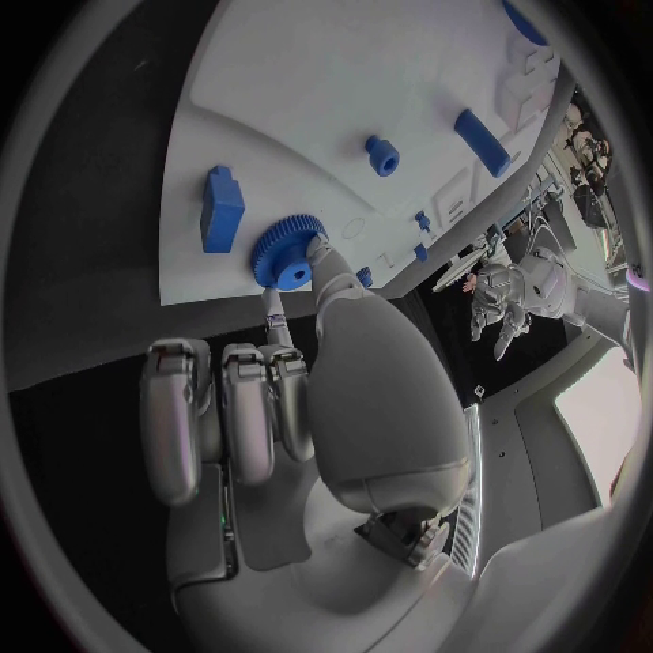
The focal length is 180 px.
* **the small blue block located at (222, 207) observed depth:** 0.054 meters
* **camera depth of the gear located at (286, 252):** 0.112 meters
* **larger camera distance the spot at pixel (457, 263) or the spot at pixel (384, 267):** the spot at pixel (457, 263)
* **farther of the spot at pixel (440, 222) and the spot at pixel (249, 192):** the spot at pixel (440, 222)
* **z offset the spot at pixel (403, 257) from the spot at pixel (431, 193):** 0.133 meters
